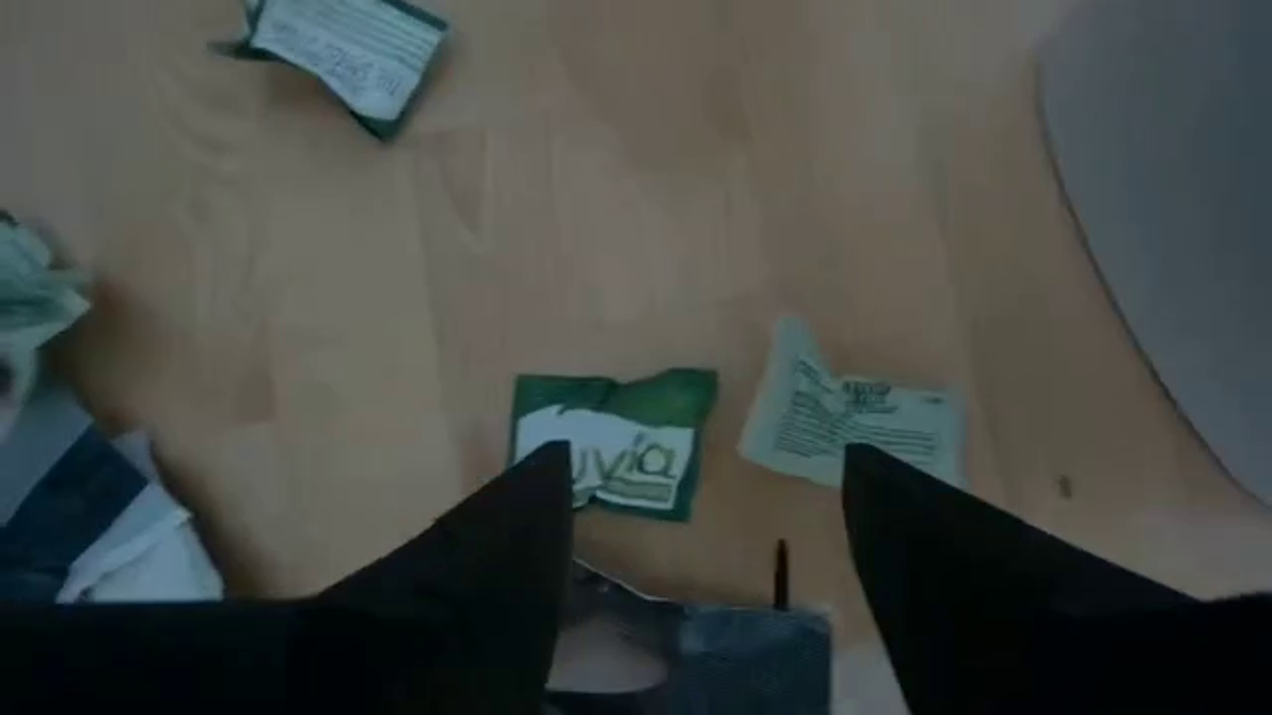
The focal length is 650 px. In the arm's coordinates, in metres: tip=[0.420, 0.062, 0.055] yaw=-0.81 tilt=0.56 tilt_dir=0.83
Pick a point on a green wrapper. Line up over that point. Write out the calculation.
Green wrapper: at (609, 467)
Where the gripper would land: (693, 476)
Error right in the image ≈ -0.021 m
Error up in the image ≈ 0.002 m
Image right, in the arm's axes = (cos(yaw), sin(yaw)) = (cos(-0.81), sin(-0.81)) = (0.689, -0.724)
Image up, in the arm's axes = (-sin(yaw), cos(yaw)) = (0.724, 0.689)
Move = error right * image right + error up * image up = -0.021 * (0.689, -0.724) + 0.002 * (0.724, 0.689) = (-0.013, 0.017) m
Goal = tip + move = (0.420, 0.062) + (-0.013, 0.017) = (0.407, 0.079) m
Length of the move = sqrt((-0.013)^2 + 0.017^2) = 0.021 m
Lined up before moving (within 0.02 m)? 0.021 >= 0.02, so no
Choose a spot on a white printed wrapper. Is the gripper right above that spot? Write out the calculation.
White printed wrapper: at (853, 416)
Where the gripper would land: (693, 476)
Error right in the image ≈ 0.040 m
Error up in the image ≈ 0.014 m
Image right, in the arm's axes = (cos(yaw), sin(yaw)) = (cos(-0.81), sin(-0.81)) = (0.689, -0.724)
Image up, in the arm's axes = (-sin(yaw), cos(yaw)) = (0.724, 0.689)
Move = error right * image right + error up * image up = 0.040 * (0.689, -0.724) + 0.014 * (0.724, 0.689) = (0.038, -0.019) m
Goal = tip + move = (0.420, 0.062) + (0.038, -0.019) = (0.458, 0.043) m
Length of the move = sqrt(0.038^2 + (-0.019)^2) = 0.042 m
Lined up (within 0.02 m)? 0.042 >= 0.02, so no
